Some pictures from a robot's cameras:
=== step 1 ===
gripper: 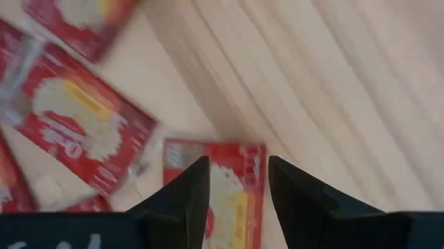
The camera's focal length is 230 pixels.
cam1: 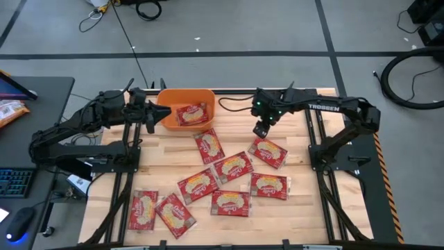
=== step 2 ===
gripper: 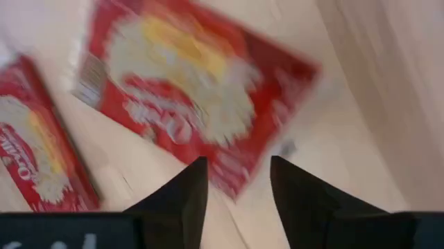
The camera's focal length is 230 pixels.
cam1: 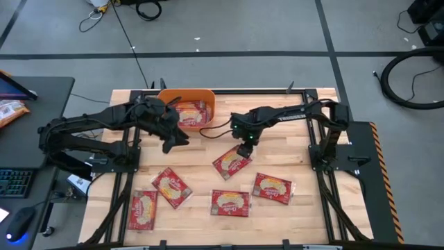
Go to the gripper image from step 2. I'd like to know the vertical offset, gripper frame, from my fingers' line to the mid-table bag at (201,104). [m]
0.015 m up
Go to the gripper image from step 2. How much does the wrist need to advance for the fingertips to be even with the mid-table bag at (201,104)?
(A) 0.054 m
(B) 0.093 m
A
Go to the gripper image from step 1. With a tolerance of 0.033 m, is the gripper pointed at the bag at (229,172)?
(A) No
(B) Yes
A
